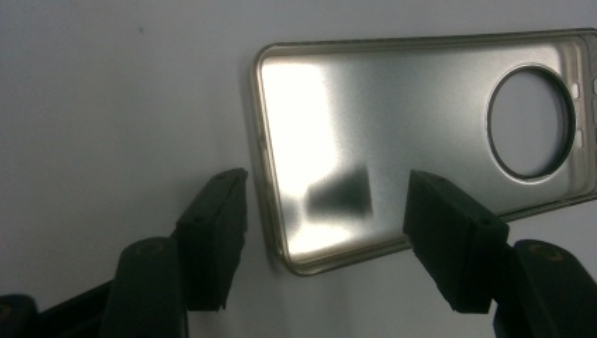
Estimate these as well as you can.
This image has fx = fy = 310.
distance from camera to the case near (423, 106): 12.7 cm.
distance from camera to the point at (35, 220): 8.8 cm.
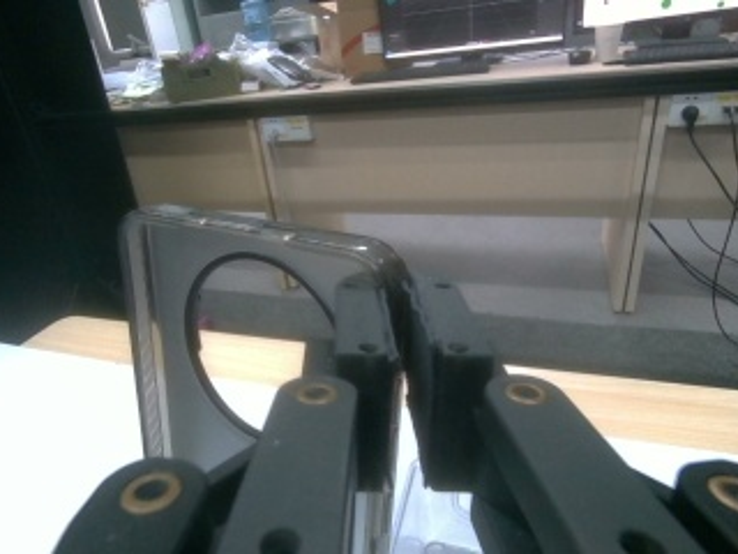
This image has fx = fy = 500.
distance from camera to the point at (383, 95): 138.5 cm.
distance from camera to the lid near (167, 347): 17.2 cm.
